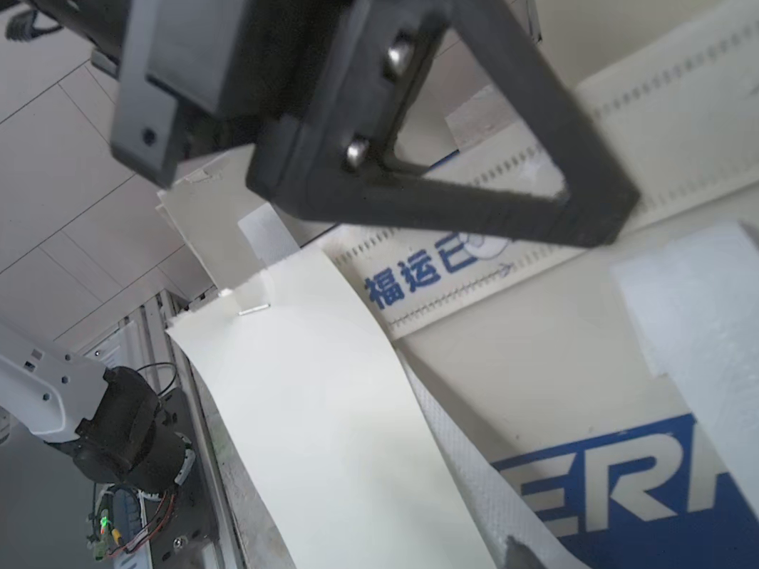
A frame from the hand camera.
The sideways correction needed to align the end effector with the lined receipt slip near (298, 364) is 1.8 cm to the left.
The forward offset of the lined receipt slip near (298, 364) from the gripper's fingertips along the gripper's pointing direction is 6.7 cm.
